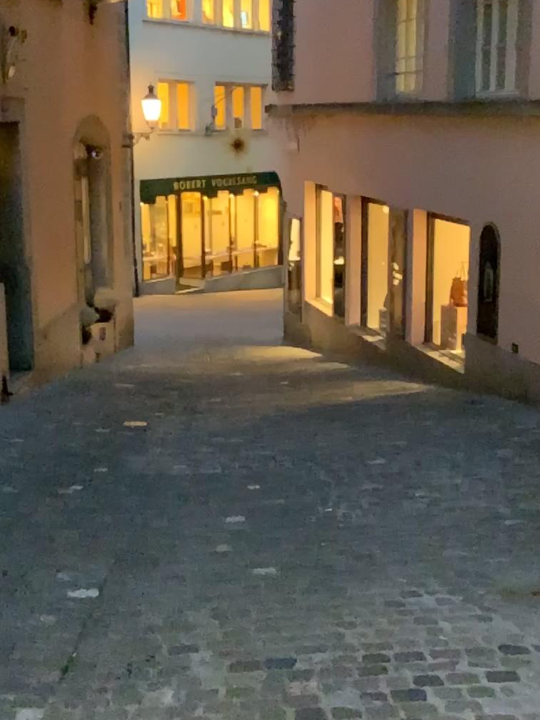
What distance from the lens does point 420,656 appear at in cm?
372

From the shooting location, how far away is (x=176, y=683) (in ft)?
11.8

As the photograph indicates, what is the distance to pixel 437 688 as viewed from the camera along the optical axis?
3.45 metres

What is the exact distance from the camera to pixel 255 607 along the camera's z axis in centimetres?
431
